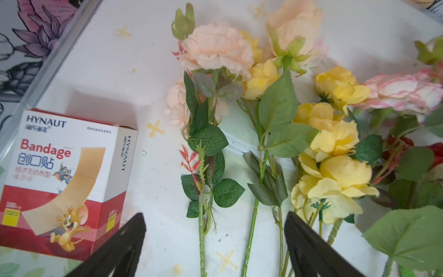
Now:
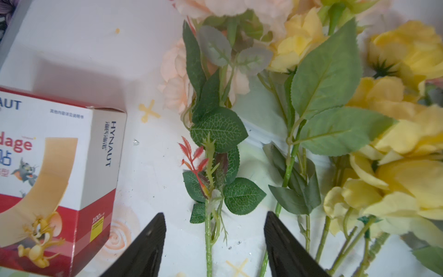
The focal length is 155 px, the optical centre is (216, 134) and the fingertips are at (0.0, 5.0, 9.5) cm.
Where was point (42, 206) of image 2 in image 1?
[73, 200]
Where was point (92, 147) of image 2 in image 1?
[115, 154]
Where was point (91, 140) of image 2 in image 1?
[115, 149]
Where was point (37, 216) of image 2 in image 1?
[69, 208]
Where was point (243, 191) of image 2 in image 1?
[228, 189]
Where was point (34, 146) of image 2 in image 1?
[72, 154]
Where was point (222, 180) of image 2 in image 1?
[211, 178]
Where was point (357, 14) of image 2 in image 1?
[300, 62]
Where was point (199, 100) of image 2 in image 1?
[194, 119]
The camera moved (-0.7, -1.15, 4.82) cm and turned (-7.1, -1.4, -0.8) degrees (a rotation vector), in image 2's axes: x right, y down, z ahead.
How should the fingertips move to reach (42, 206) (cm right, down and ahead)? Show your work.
Same point in image 1: (73, 200)
Lens distortion: small
Corrected for the turn = (73, 200) rotated by (7.1, 1.4, 0.8) degrees = (85, 175)
Shift in x = 85 - 42 = 43 px
Pixels from centre = 85 - 216 = -131 px
Depth = (focal length * move right - pixels from centre * move ahead) / shift = (155 * (-0.7) - (-131) * 4.82) / 43 = (-108.5 - (-631.42)) / 43 = 522.92 / 43 = 12.2 cm
Right of the camera ≈ -13.7 cm
Down from the camera ≈ 5.4 cm
Offset = (right, down, depth) - fingertips = (-13.7, 5.4, 12.2) - (0.0, 5.0, 9.5) = (-13.7, 0.4, 2.7) cm
Would the fingertips close on that exact spot? no
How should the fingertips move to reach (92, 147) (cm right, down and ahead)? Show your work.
Same point in image 1: (115, 154)
Lens distortion: small
Corrected for the turn = (115, 154) rotated by (7.1, 1.4, 0.8) degrees = (121, 133)
Shift in x = 121 - 92 = 29 px
Pixels from centre = 121 - 216 = -95 px
Depth = (focal length * move right - pixels from centre * move ahead) / shift = (155 * (-0.7) - (-95) * 4.82) / 29 = (-108.5 - (-457.9)) / 29 = 349.4 / 29 = 12.0 cm
Right of the camera = (x - centre x) * depth / focal length = (92 - 216) * 12.0 / 155 = -9.6 cm
Down from the camera = (y - centre y) * depth / focal length = (147 - 134) * 12.0 / 155 = 1.0 cm
Offset = (right, down, depth) - fingertips = (-9.6, 1.0, 12.0) - (0.0, 5.0, 9.5) = (-9.6, -4.0, 2.5) cm
Would the fingertips close on that exact spot? no
